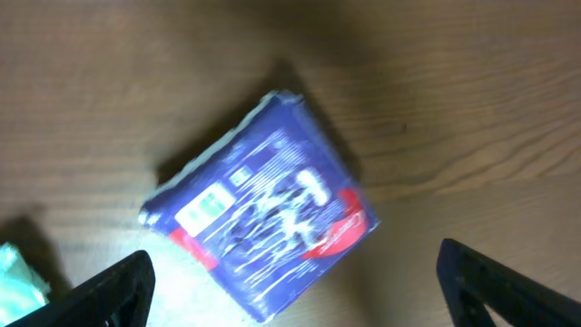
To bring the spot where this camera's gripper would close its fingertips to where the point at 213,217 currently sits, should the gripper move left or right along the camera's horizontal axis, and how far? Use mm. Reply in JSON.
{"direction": "left", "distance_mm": 47}

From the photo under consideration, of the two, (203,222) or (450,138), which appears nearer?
(203,222)

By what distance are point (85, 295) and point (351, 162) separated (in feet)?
0.762

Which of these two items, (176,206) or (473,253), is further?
(176,206)

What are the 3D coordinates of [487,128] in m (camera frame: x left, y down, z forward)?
(-0.210, -0.035, 0.306)

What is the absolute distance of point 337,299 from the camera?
11.53 inches

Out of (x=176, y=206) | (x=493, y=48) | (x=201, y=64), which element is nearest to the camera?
(x=176, y=206)

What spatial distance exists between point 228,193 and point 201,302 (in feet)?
0.425

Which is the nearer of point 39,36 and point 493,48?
point 39,36

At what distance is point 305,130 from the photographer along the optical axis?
0.196m

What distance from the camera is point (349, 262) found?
0.289 m

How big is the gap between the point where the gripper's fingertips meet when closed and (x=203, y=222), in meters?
0.107

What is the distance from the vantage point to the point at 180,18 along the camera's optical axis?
215 mm

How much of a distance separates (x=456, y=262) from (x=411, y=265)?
0.253m

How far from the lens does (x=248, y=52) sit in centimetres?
23.2

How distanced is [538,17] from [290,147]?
309mm

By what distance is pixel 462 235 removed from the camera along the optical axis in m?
0.322

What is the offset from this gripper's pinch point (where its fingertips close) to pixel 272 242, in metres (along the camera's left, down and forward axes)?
(0.010, 0.020, 0.108)

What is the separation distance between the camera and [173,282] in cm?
24.8

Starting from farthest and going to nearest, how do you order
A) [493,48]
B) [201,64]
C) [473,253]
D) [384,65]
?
[493,48]
[384,65]
[201,64]
[473,253]

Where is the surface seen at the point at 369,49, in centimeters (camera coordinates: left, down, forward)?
(-7.1, -9.9, 25.7)

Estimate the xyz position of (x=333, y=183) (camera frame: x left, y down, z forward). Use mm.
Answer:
(-32, 15, 208)

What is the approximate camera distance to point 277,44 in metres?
0.236

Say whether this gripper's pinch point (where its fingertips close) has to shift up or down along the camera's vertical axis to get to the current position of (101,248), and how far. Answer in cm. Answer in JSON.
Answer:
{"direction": "down", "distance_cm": 3.2}

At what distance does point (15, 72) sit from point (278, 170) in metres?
0.187

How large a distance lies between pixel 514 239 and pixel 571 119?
0.499 feet

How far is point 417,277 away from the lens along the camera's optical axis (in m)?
0.314
